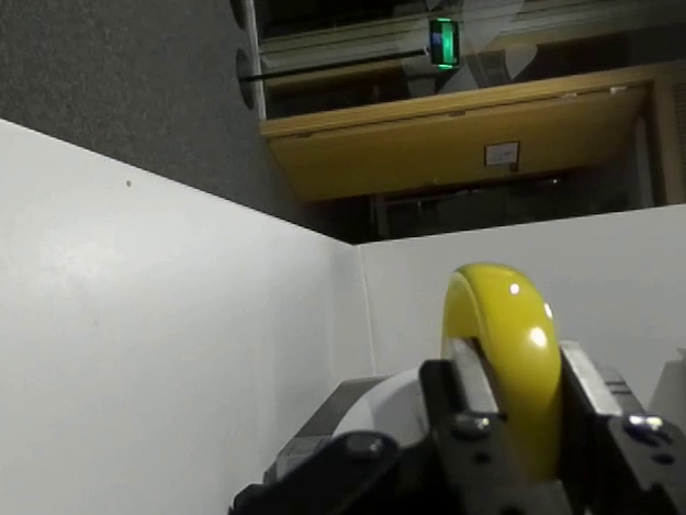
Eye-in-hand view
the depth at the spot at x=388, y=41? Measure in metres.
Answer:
About 4.367 metres.
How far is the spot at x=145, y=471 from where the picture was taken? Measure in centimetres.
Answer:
About 49.3 centimetres.
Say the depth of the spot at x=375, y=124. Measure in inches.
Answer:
About 171.8 inches.
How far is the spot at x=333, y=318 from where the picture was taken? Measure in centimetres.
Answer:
About 122.0 centimetres.
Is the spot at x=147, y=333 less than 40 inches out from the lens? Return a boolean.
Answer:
True
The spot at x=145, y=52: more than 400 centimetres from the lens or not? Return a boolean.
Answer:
False
